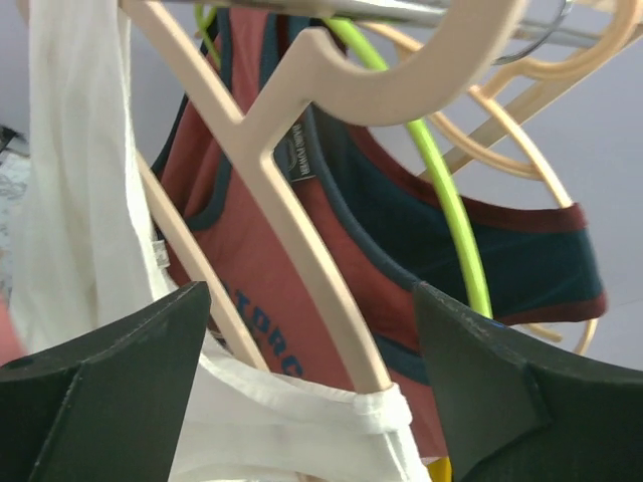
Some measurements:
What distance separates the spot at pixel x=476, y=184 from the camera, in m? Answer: About 0.605m.
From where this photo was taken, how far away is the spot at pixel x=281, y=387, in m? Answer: About 0.193m.
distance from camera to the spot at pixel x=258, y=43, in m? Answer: About 0.232m.
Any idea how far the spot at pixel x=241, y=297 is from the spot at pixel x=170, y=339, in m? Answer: About 0.227m.
